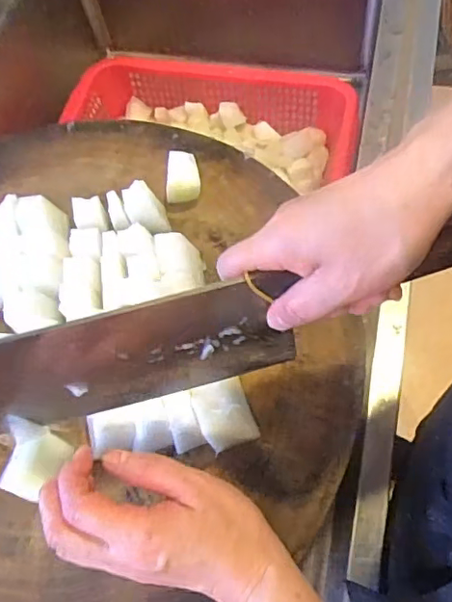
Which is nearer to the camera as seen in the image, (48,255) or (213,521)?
(213,521)

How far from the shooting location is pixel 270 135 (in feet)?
2.960

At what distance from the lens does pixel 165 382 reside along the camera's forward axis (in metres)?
0.355

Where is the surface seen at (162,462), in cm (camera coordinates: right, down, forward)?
(-3.7, 9.4, 32.3)

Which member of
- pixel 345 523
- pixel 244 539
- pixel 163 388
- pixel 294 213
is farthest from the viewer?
pixel 345 523

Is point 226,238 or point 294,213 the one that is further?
point 226,238

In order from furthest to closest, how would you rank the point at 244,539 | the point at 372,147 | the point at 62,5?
the point at 62,5
the point at 372,147
the point at 244,539

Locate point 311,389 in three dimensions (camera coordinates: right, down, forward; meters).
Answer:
(0.064, 0.066, 0.410)

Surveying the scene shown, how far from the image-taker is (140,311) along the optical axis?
0.301m

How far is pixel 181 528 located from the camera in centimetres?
29.5

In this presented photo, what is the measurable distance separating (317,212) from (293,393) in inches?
7.09

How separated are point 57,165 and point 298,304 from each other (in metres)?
0.335

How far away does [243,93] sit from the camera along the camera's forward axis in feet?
3.034

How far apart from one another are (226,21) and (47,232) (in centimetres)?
77.1

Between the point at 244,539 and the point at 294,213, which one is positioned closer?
the point at 294,213

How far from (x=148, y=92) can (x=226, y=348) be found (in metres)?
0.723

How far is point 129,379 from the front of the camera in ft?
1.127

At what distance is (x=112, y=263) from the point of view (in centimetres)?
44.8

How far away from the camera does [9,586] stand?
37.0 centimetres

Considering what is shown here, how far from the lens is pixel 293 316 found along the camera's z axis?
29.3cm

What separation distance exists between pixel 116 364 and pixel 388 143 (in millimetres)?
465

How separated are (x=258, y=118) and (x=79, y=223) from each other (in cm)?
55.2

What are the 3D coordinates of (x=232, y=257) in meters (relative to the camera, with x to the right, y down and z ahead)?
(0.004, -0.022, 0.299)
